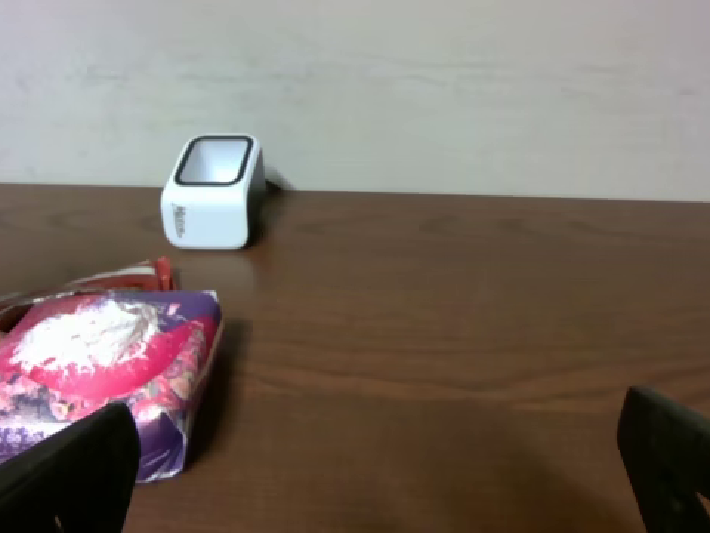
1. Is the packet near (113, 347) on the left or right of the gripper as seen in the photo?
left
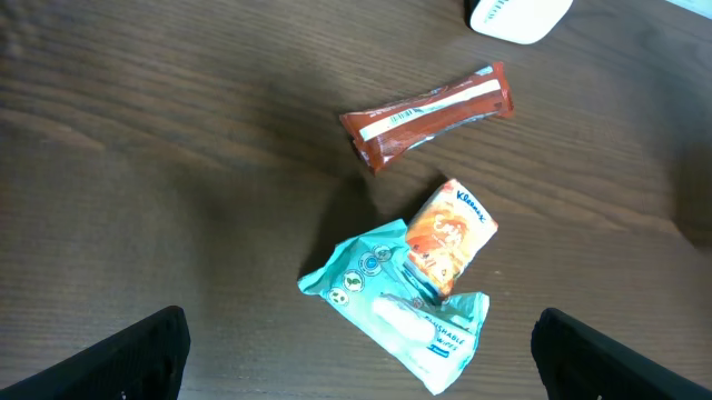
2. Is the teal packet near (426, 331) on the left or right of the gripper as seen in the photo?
right
